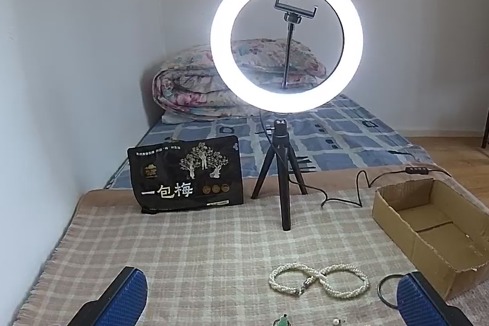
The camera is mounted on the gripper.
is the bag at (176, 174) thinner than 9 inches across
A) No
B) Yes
B
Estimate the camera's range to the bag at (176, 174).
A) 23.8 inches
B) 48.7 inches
A
